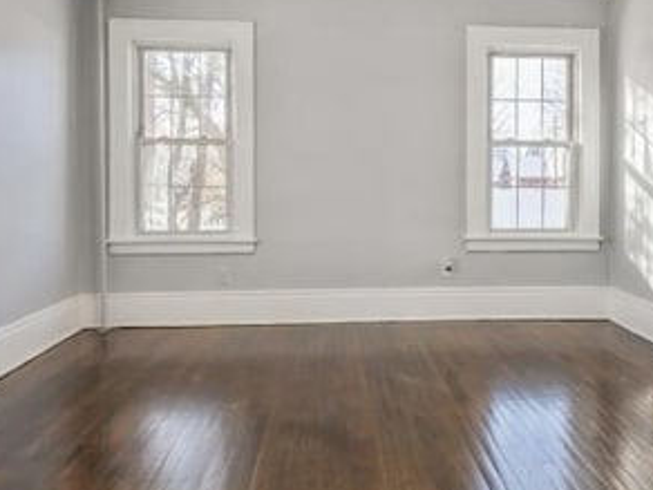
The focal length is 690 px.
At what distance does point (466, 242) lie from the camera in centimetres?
553

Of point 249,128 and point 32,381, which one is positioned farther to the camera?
point 249,128

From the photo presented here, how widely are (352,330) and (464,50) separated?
240 cm

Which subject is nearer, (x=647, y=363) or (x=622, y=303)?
(x=647, y=363)

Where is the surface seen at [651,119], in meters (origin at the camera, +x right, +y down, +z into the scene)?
(2.36, -0.91, 4.76)

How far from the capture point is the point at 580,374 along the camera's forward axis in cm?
402

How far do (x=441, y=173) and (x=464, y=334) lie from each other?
132 cm

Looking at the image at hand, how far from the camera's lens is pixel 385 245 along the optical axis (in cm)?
556

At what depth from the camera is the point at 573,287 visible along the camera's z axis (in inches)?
220

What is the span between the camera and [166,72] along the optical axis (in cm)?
547

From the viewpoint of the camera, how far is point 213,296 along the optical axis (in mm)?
5559

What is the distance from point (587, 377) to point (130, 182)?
3619 mm

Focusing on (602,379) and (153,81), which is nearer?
(602,379)

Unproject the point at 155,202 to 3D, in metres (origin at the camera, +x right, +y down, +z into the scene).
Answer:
(-1.33, -0.35, 5.55)

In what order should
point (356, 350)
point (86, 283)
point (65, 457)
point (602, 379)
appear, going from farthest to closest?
point (86, 283), point (356, 350), point (602, 379), point (65, 457)

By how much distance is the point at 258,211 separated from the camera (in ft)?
18.1

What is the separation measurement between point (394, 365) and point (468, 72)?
8.26 ft

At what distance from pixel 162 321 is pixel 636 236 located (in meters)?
3.72

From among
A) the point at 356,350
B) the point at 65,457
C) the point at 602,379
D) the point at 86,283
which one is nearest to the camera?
the point at 65,457

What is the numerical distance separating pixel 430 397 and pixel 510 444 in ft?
2.41

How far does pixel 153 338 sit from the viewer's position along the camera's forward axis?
516 centimetres

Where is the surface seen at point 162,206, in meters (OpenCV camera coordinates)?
(-1.28, -0.32, 5.55)

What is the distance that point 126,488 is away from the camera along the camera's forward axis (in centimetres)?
266
